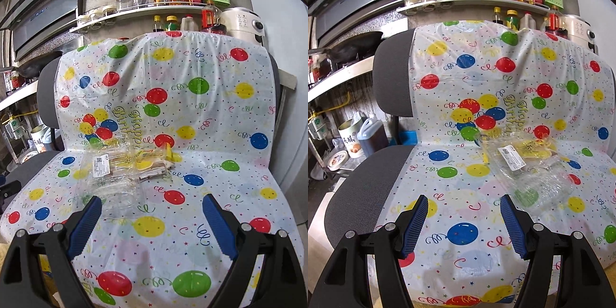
Relative to the camera, pixel 178,86 sits at a depth of 0.320 metres.
Looking at pixel 191,149 and pixel 49,210, the camera sits closer to pixel 49,210.
Along the camera's viewing axis, the plastic packaging at 114,175 is 0.304 metres out.
The estimated depth of the paper wrapper at 153,169 from the camera is 0.320 metres.
The chair seat at 234,189 lies at roughly 0.279 metres from the camera.
